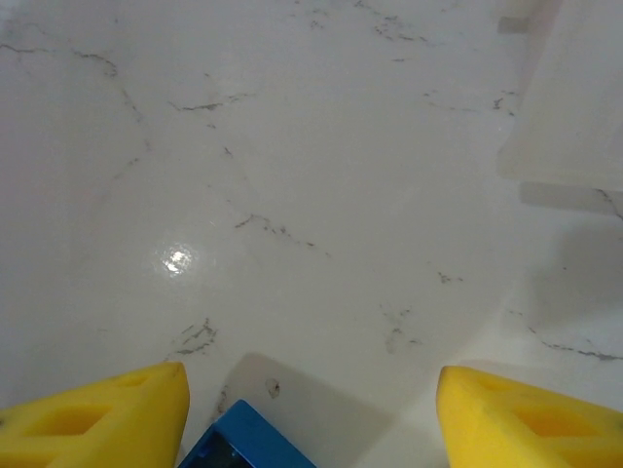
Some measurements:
### Tell me how far into the scene the point at (511,334) sits, measured from the camera.
(A) 0.063 meters
(B) 0.254 meters
(C) 0.100 meters
(D) 0.159 meters
(C) 0.100 meters

### Tell me how far into the scene the point at (170,336) sits, measured from the camera.
(A) 0.201 meters
(B) 0.358 meters
(C) 0.113 meters
(C) 0.113 meters

### Tell me how far into the scene the blue brick @ (248,441) sits, measured from the camera.
(A) 0.163 meters
(B) 0.087 meters
(B) 0.087 meters

### Tell me how far into the scene the point at (54,350) sits, measured from the camera.
(A) 0.117 meters
(B) 0.167 meters
(A) 0.117 meters

### Tell me how far into the scene the point at (327,133) sits, measured from the camera.
(A) 0.113 meters
(B) 0.217 meters
(C) 0.059 meters
(A) 0.113 meters

### Tell me how far into the scene the point at (191,82) sits, measured from the camera.
(A) 0.071 meters
(B) 0.121 meters
(B) 0.121 meters

